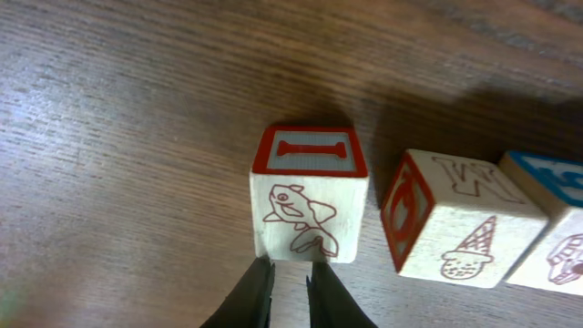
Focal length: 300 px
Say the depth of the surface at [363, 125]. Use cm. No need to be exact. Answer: 10 cm.
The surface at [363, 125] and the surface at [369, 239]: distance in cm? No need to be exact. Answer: 5 cm.
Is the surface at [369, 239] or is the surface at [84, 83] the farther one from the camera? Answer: The surface at [369, 239].
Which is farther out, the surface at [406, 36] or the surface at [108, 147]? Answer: The surface at [108, 147].
